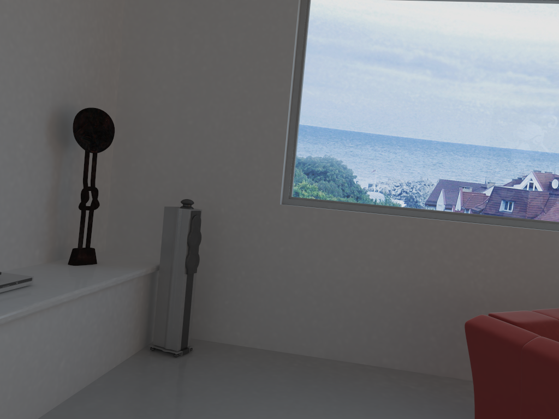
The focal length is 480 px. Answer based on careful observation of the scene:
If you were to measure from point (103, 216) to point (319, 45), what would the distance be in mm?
2313

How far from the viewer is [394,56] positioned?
153 inches

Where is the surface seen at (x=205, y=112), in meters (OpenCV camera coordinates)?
(-0.62, -0.81, 4.03)

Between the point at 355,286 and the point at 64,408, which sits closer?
the point at 64,408

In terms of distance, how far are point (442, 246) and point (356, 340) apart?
3.29ft

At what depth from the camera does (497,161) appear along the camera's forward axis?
3758mm

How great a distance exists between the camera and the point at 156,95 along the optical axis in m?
4.10

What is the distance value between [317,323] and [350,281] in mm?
431

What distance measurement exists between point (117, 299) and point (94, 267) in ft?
1.13

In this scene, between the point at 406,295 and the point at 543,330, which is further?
the point at 406,295

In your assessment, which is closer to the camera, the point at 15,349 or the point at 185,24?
the point at 15,349

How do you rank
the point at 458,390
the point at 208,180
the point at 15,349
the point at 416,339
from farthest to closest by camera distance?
the point at 208,180
the point at 416,339
the point at 458,390
the point at 15,349

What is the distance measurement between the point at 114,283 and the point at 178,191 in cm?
118

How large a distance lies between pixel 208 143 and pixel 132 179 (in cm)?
75

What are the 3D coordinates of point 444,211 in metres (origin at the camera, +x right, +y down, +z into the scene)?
(1.30, 0.02, 3.82)

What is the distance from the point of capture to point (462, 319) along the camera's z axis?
3.70 meters

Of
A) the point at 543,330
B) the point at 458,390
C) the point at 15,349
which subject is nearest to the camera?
the point at 15,349

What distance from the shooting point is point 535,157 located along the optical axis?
3707mm

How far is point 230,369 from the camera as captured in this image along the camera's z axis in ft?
11.4

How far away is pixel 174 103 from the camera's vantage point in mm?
4071

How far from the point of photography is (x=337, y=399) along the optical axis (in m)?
3.13

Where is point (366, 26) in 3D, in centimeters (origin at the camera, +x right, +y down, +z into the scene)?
(70, -148, 391)

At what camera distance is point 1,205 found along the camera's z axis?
2.96m
